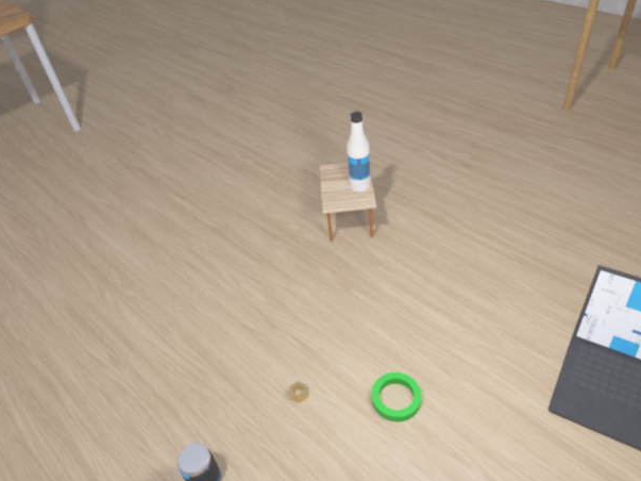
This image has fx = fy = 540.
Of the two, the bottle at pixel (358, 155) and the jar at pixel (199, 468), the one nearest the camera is the jar.
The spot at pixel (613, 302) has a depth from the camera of 1.19 m.
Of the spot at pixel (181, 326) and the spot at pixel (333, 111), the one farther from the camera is the spot at pixel (333, 111).
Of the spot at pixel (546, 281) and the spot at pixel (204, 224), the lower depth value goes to the spot at pixel (546, 281).
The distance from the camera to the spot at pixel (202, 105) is 2.23 m.
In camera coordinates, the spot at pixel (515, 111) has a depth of 1.98 m.
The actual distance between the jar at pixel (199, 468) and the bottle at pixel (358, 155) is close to 0.84 m.
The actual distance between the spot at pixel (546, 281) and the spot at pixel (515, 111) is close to 0.83 m.
